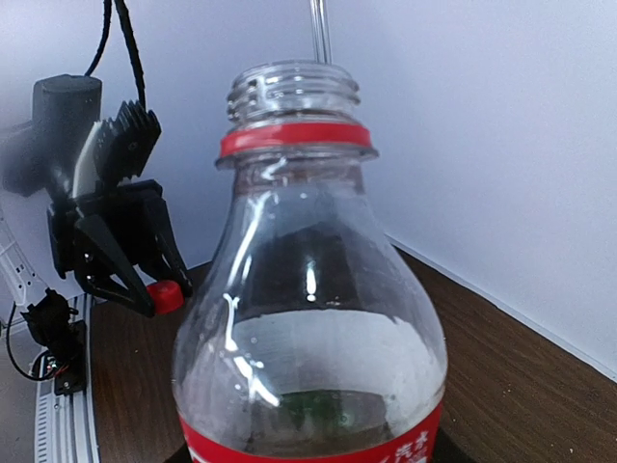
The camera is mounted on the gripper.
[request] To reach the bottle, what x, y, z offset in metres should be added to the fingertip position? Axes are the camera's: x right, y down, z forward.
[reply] [-0.002, -0.032, -0.036]
